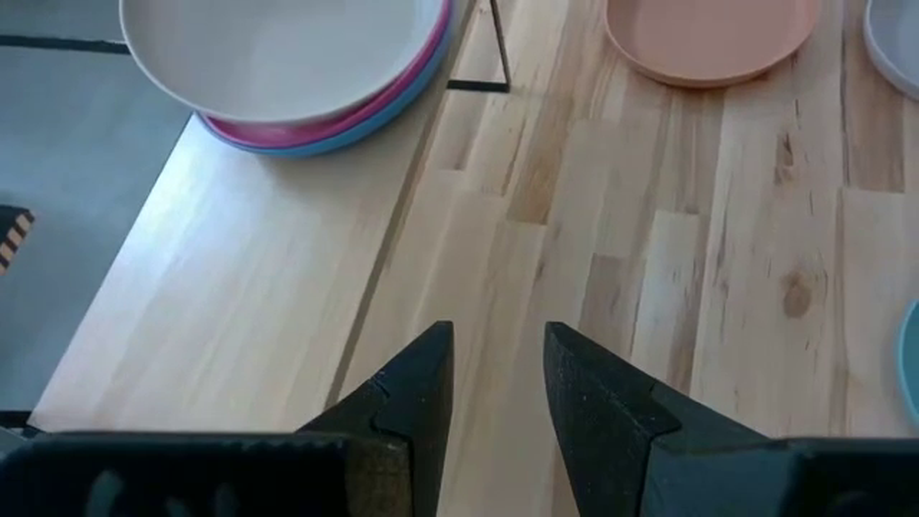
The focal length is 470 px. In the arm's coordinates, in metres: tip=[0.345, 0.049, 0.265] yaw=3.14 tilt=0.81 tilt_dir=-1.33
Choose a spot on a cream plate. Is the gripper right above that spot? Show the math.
Cream plate: pixel (273, 50)
Going straight down, the gripper lands at: (566, 435)
Gap right in the picture: about -0.174 m
Gap up in the picture: about 0.252 m
Picture right, in the arm's axes = (cos(yaw), sin(yaw)) = (cos(3.14), sin(3.14)) = (-1.000, 0.002)
Picture up, in the arm's axes = (-sin(yaw), cos(yaw)) = (-0.002, -1.000)
Move = gap right * picture right + gap up * picture up = -0.174 * (-1.000, 0.002) + 0.252 * (-0.002, -1.000) = (0.173, -0.252) m
Goal = tip + move = (0.345, 0.049) + (0.173, -0.252) = (0.518, -0.203) m
Length of the move = sqrt(0.173^2 + (-0.252)^2) = 0.306 m
Lined up (within 0.02 m)? 0.306 >= 0.02, so no
